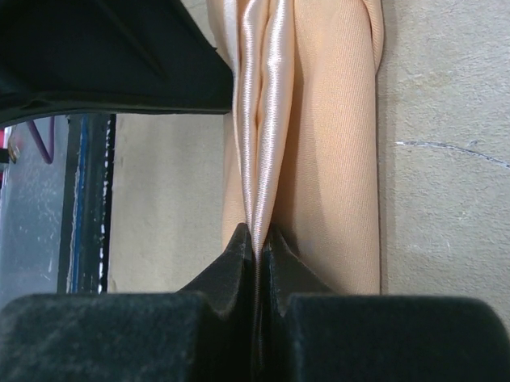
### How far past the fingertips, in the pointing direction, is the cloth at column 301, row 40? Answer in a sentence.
The remaining forward travel before the fingers are even with the cloth at column 301, row 40 is 50 mm.

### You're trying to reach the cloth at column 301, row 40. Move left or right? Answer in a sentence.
To grasp the cloth at column 301, row 40, the jaws have to slide right.

